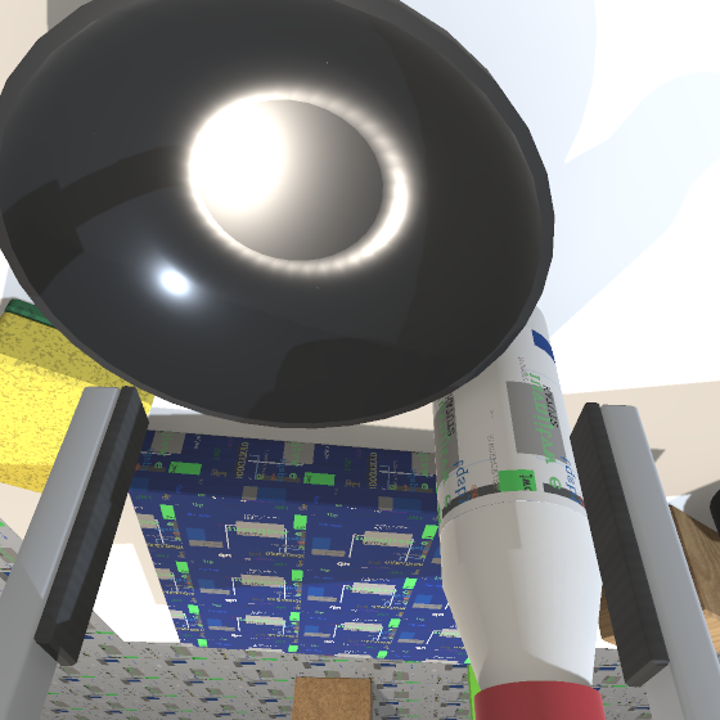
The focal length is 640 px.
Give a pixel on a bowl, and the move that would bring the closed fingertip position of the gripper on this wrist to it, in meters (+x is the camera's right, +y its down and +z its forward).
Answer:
(273, 205), offset (-0.026, -0.055, 0.080)

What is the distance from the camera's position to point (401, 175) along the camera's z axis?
0.600ft

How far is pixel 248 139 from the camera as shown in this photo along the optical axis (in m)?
0.176

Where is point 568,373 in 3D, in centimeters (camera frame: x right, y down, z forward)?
(8.2, 0.5, 25.1)

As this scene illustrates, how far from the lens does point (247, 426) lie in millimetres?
285

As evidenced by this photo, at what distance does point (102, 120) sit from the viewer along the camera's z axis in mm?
163

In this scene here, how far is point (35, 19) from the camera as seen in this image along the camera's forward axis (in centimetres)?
15.9

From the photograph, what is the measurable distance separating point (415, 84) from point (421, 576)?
0.802ft

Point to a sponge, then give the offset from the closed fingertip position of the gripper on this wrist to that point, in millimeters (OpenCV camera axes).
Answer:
(40, 392), offset (-113, 3, 114)

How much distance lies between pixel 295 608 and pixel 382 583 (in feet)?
0.206

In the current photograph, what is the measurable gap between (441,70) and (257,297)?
0.326ft

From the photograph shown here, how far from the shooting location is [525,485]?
0.558 feet

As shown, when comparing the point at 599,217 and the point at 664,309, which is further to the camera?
the point at 664,309

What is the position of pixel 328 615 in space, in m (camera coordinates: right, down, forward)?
(-0.018, 0.146, 0.369)

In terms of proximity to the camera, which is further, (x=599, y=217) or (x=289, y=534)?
(x=289, y=534)

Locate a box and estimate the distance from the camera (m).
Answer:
(296,547), 0.304 m

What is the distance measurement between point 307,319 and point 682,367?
0.475 ft

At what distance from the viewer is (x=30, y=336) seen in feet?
0.733

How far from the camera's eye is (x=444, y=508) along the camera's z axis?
0.599 feet

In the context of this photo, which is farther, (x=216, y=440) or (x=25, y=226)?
(x=216, y=440)

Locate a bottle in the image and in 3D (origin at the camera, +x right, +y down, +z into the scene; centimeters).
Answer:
[518, 538], at (4.0, 4.5, 16.1)
